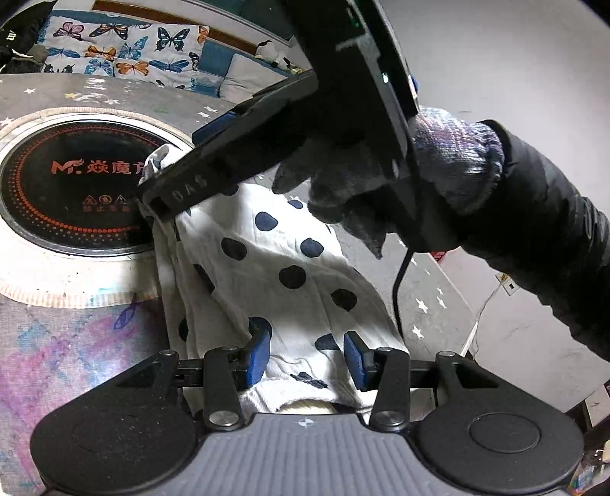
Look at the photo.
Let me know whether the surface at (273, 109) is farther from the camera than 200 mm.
nope
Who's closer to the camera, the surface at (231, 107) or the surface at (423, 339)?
surface at (423, 339)
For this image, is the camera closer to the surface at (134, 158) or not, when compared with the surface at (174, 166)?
nope
